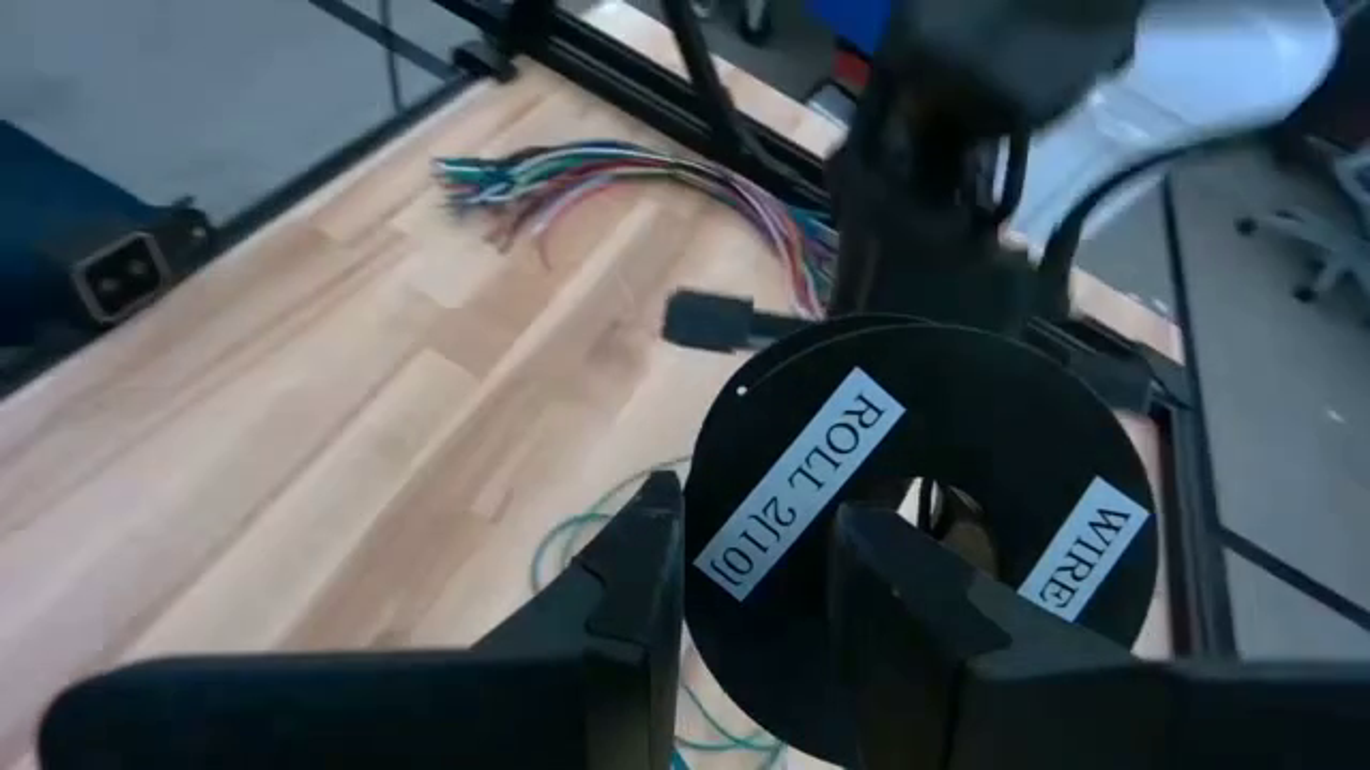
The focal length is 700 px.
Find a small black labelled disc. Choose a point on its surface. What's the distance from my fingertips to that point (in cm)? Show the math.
Where the fingertips would meet: pixel (756, 506), depth ≈ 10.9 cm
Small black labelled disc: pixel (1007, 430), depth ≈ 10.3 cm
Ahead = object depth − fingertip depth = 10.3 − 10.9 = -0.6 cm
Right of the fingertips ≈ 3.7 cm
Down from the fingertips ≈ -1.2 cm
Distance = √(ahead² + right² + down²) = √((-0.6)² + 3.7² + (-1.2)²) = 3.9 cm
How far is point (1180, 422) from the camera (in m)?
0.659
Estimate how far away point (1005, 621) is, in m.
0.064
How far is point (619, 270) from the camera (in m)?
0.551
